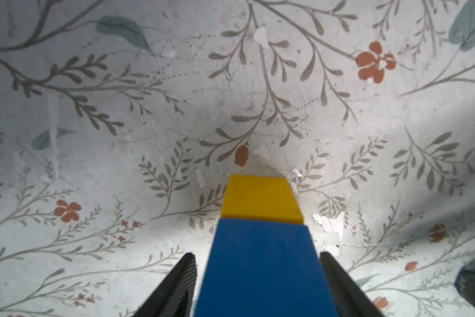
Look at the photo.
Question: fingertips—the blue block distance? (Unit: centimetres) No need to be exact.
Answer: Roughly 5 cm.

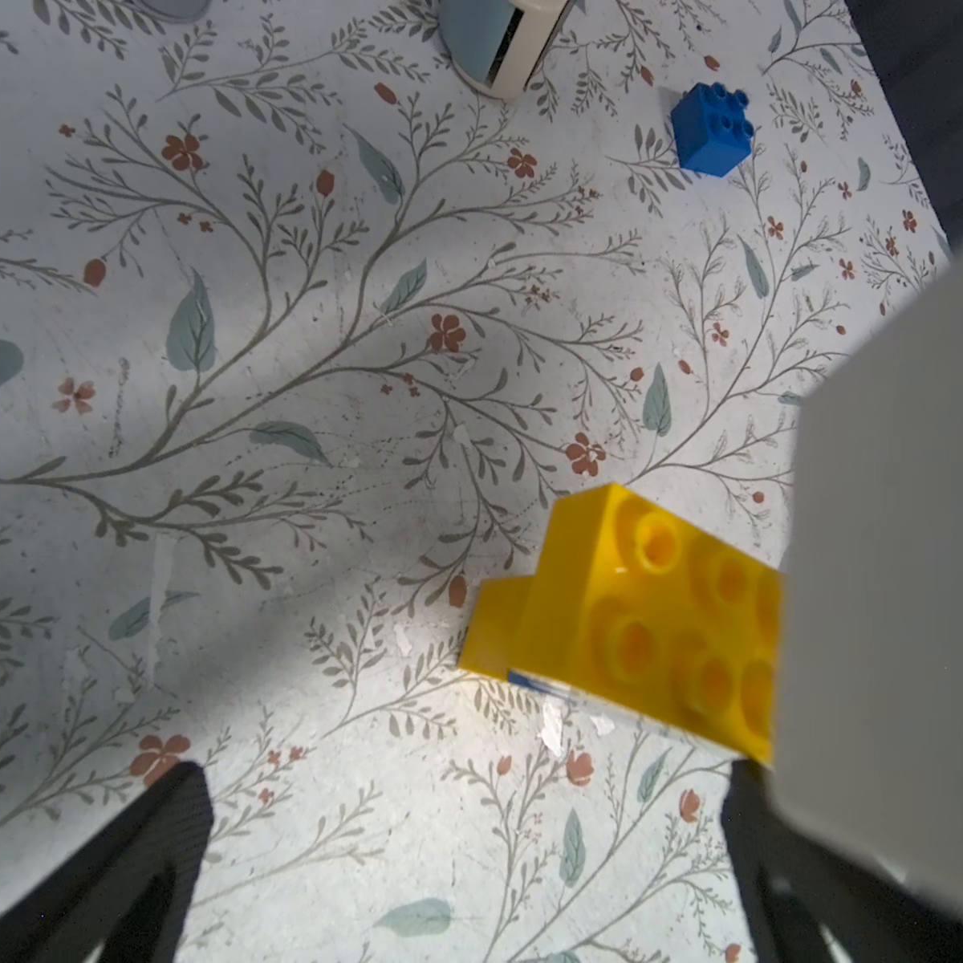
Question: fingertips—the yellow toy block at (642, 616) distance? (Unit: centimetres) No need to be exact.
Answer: Roughly 4 cm.

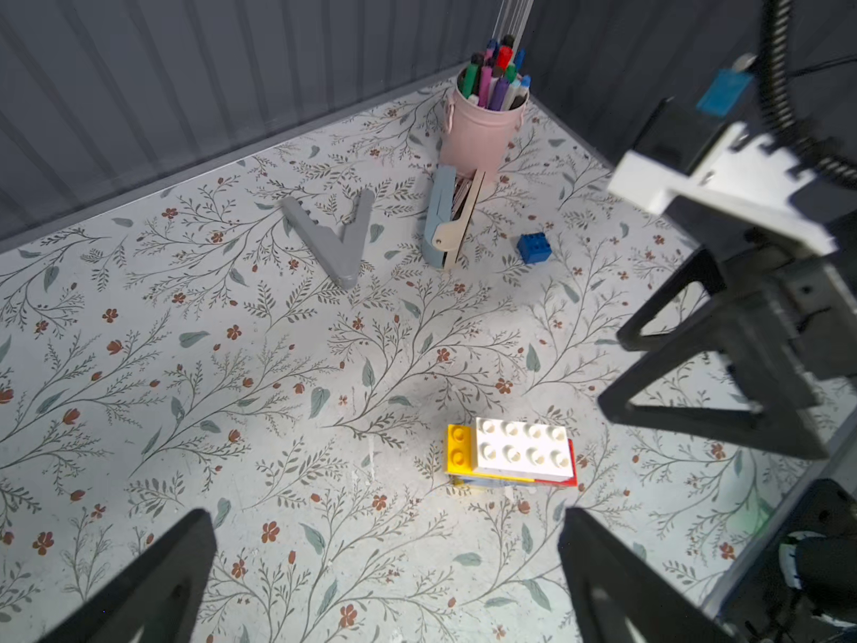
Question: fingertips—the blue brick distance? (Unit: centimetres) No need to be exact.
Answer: Roughly 45 cm.

